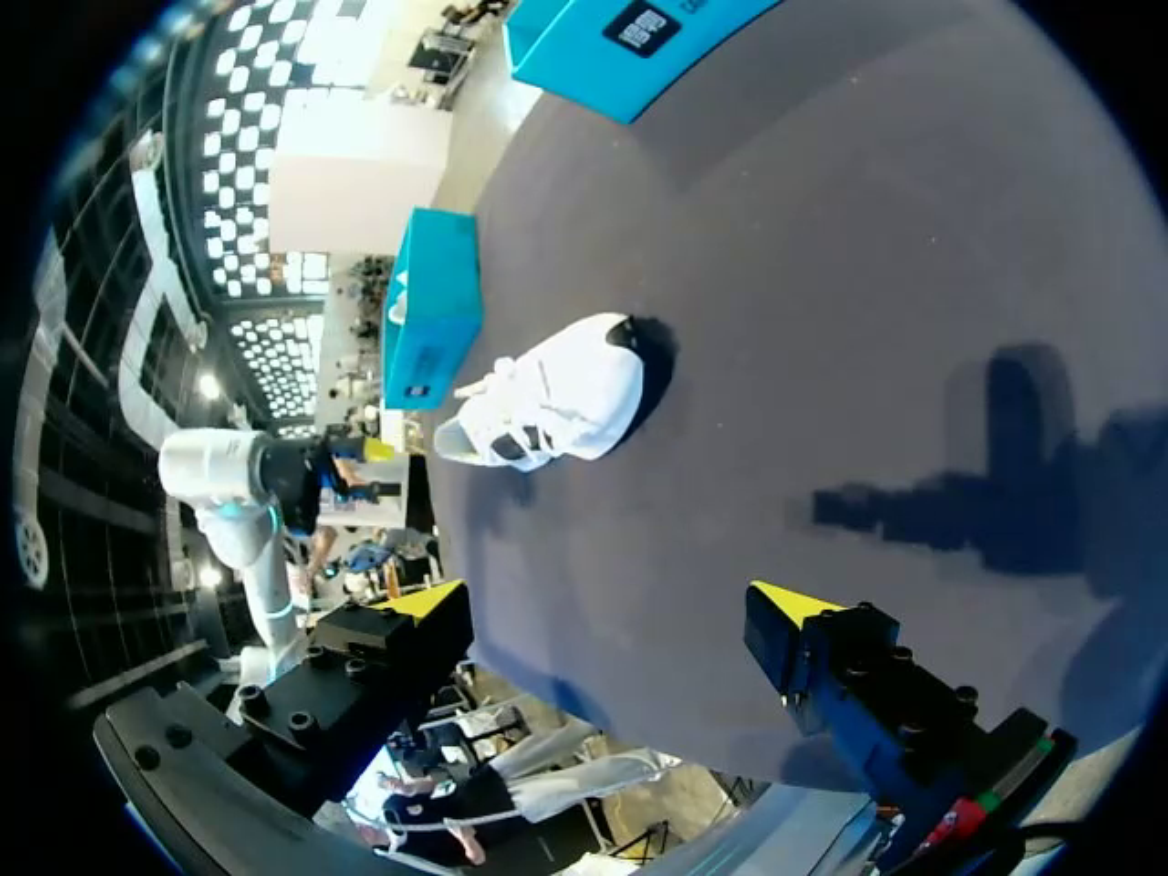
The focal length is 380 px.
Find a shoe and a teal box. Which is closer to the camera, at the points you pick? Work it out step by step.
Shoe: at (550, 402), depth ≈ 31.1 cm
Teal box: at (424, 351), depth ≈ 63.0 cm
Compare the depths: 31.1 < 63.0
Answer: shoe
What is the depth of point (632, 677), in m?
0.356
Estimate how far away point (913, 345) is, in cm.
15.4
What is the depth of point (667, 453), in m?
0.305
